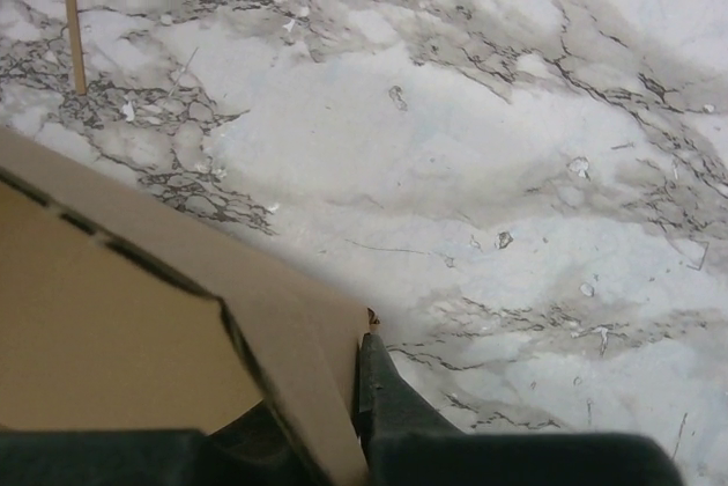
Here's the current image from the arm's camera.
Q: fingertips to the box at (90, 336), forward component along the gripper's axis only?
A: 5 cm forward.
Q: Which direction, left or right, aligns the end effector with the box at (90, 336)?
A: Looks like left.
